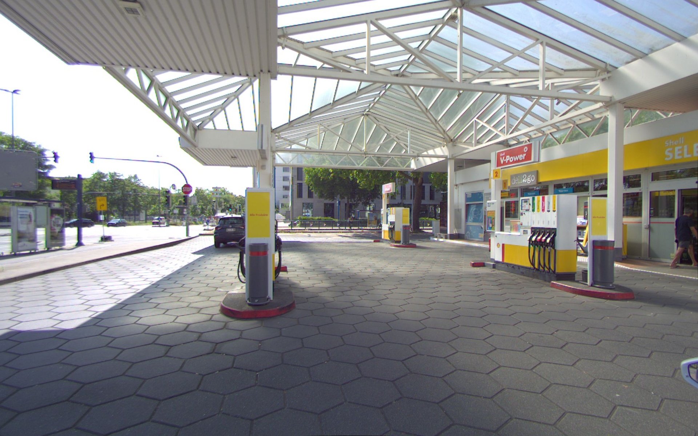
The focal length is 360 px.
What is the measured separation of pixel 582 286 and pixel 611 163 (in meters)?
6.61

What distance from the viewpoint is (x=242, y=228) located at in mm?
5750

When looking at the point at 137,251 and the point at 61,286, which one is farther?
the point at 137,251

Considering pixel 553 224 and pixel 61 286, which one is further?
pixel 553 224

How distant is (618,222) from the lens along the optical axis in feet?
39.1

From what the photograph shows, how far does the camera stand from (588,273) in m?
7.27

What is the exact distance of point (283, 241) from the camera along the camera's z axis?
18389 millimetres

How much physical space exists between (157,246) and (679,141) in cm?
1953

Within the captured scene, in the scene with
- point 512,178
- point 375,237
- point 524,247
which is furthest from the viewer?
point 375,237

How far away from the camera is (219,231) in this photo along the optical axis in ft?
56.1

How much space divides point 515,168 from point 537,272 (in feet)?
31.7

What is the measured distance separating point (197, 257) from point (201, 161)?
15007 mm

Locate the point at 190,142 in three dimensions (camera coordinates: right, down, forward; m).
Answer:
(-8.26, -3.83, 18.38)

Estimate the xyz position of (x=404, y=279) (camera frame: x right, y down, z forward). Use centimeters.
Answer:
(119, 128, 801)

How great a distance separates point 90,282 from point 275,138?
55.0ft

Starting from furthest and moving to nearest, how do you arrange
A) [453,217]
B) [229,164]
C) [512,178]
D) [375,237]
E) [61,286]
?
[229,164], [453,217], [375,237], [512,178], [61,286]

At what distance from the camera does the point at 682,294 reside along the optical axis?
6.73 m

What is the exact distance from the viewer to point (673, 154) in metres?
10.3

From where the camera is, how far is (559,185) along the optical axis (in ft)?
48.4

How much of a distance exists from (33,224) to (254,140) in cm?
1515

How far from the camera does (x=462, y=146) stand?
2209cm

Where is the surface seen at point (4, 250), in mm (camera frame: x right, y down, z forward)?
(-15386, 1256, 15851)

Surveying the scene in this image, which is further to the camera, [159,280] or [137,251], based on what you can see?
[137,251]
